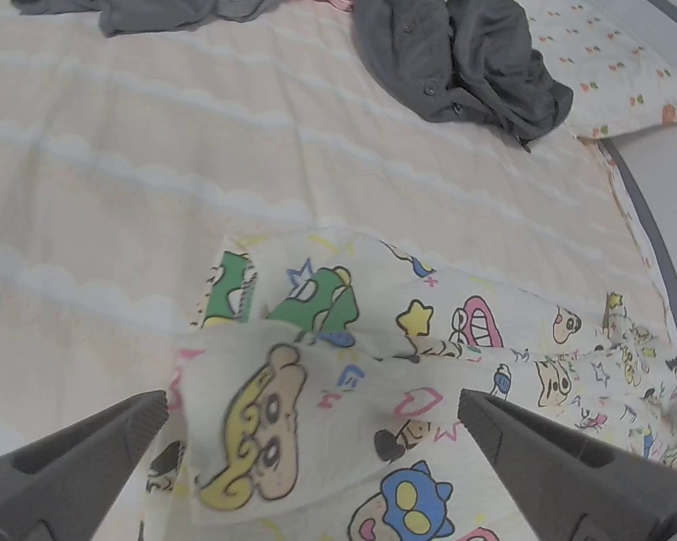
Distance between the spot at (396, 510) and the spot at (426, 286) please
[cm]
Answer: 11.5 centimetres
Which object lies further away from the lens, the spot at (431, 179) or the spot at (320, 193)?
Answer: the spot at (431, 179)
Would you say the spot at (440, 222) lies more than 10 centimetres from where the camera is? Yes or no?
Answer: yes
Is the camera more than 34 centimetres away from the spot at (426, 286)? Yes or no?
Answer: no
